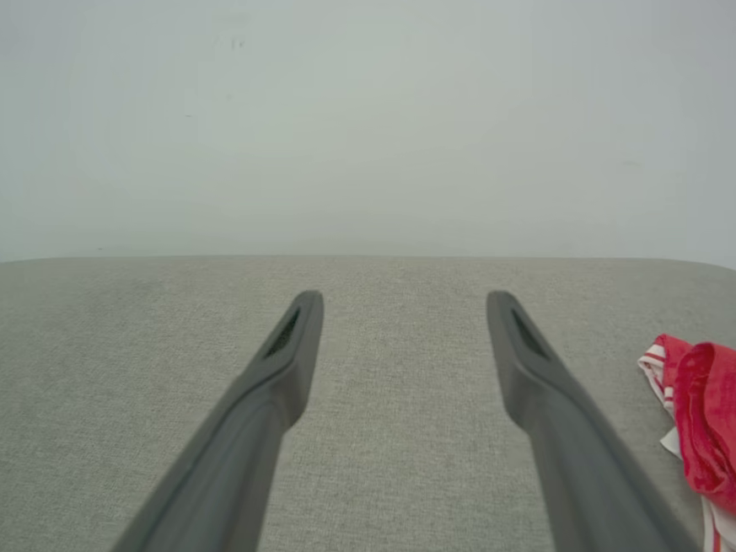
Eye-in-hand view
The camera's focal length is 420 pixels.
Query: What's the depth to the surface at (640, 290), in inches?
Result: Roughly 15.7 inches.
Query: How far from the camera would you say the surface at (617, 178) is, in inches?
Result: It's about 22.3 inches away.
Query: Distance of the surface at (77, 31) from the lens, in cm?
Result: About 61.7 centimeters from the camera.
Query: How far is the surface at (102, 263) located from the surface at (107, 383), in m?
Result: It's about 0.301 meters.
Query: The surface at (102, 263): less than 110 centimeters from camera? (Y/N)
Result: Y
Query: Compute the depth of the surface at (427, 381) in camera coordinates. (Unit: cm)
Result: About 31.1 centimeters.
